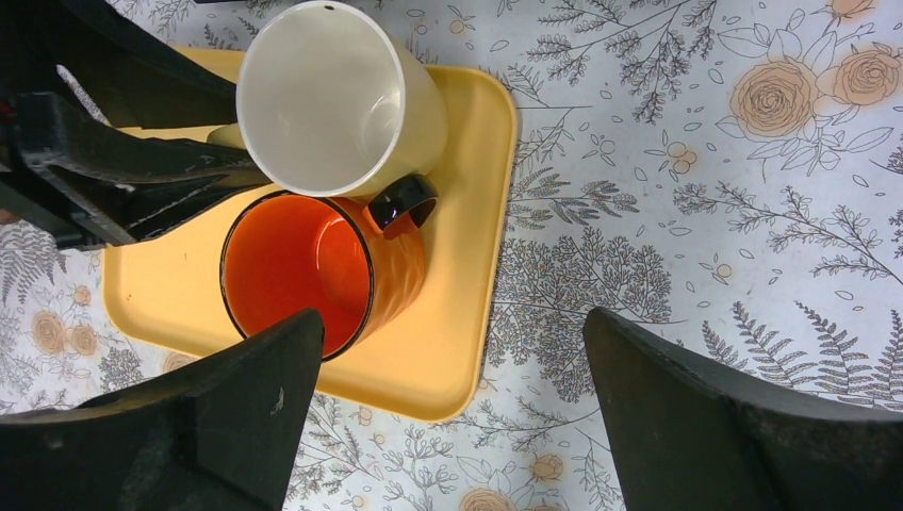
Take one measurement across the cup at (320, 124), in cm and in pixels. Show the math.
Actual span ≈ 8.0 cm
Edges: (268, 177), (401, 44)
Span in pixels = √((401 − 268)² + (177 − 44)²) = 188 px
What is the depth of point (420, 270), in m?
0.28
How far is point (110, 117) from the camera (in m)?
0.21
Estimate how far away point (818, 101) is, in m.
0.23
